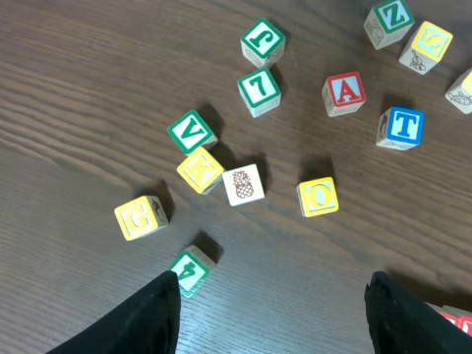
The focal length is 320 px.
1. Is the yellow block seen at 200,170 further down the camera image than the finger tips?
No.
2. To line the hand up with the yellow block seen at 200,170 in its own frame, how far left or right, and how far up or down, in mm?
In the gripper's own frame, pointing the fingers straight at the yellow block seen at 200,170 calls for a shift of 60 mm left and 43 mm down.
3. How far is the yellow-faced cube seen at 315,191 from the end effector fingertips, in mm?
About 184 mm.
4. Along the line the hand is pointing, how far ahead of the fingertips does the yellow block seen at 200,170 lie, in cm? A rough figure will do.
About 18 cm along the axis.
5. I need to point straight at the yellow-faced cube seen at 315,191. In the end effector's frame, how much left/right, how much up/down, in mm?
The gripper should go 38 mm right and 59 mm down.
